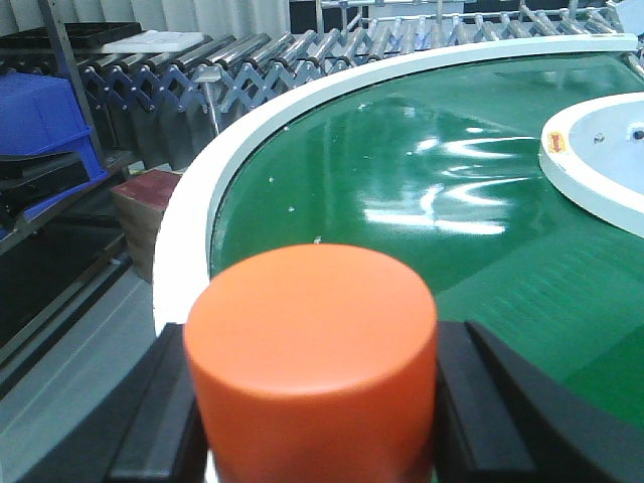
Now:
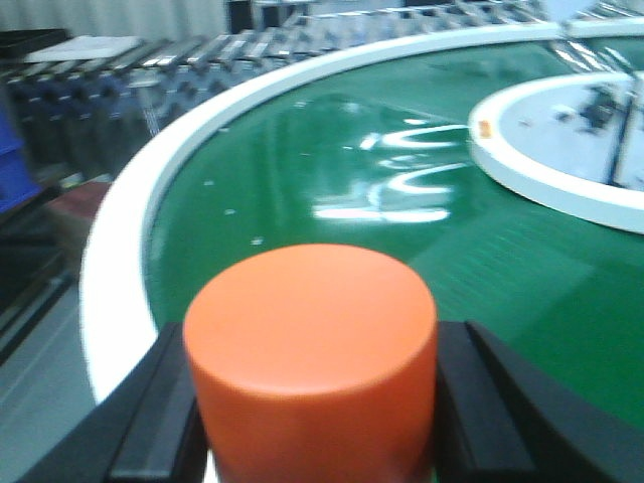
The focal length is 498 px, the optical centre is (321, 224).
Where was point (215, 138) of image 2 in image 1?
[277, 136]
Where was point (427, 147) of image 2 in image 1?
[489, 157]
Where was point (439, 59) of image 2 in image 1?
[506, 67]
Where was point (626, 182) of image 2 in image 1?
out of view
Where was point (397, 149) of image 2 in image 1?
[458, 157]
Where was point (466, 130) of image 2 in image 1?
[533, 142]
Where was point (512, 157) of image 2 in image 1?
[584, 173]
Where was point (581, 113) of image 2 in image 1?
out of view
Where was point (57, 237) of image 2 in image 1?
[117, 222]
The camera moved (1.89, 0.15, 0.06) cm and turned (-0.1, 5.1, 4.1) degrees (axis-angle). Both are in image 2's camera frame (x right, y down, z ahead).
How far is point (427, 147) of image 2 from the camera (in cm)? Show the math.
In image 1: (489, 157)
Lens distortion: small
Without the rotation = (489, 157) rotated by (0.1, -5.1, -4.1) degrees = (436, 148)
Shift in x = 436 − 427 = 9 px, too small to triangulate
Estimated depth ≈ 85.4 cm
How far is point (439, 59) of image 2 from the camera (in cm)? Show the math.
In image 1: (506, 67)
Lens distortion: small
Without the rotation = (506, 67) rotated by (0.1, -5.1, -4.1) degrees = (446, 59)
Shift in x = 446 − 439 = 7 px, too small to triangulate
Estimated depth ≈ 132.4 cm
